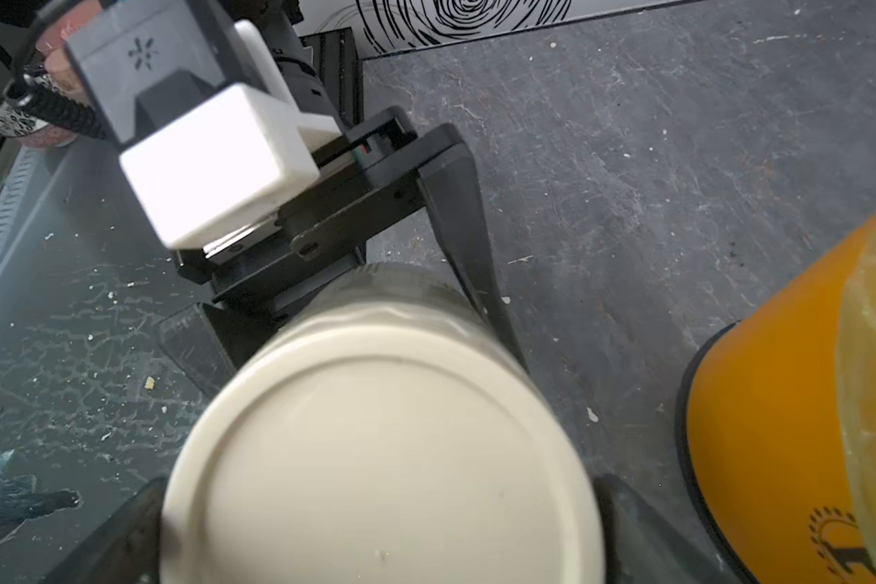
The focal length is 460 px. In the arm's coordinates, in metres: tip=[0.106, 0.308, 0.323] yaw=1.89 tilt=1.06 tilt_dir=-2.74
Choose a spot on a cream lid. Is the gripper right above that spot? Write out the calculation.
Cream lid: at (383, 453)
Where the gripper would land: (388, 497)
Gap right in the picture ≈ 0.002 m
Gap up in the picture ≈ 0.003 m
Picture right, in the arm's axes = (cos(yaw), sin(yaw)) = (cos(1.89), sin(1.89)) = (-0.314, 0.949)
Picture up, in the arm's axes = (-sin(yaw), cos(yaw)) = (-0.949, -0.314)
Move = gap right * picture right + gap up * picture up = 0.002 * (-0.314, 0.949) + 0.003 * (-0.949, -0.314) = (-0.003, 0.001) m
Target = tip + move = (0.106, 0.308) + (-0.003, 0.001) = (0.103, 0.309) m
Length of the move = sqrt((-0.003)^2 + 0.001^2) = 0.003 m
Lined up (within 0.02 m)? 0.003 < 0.02, so yes
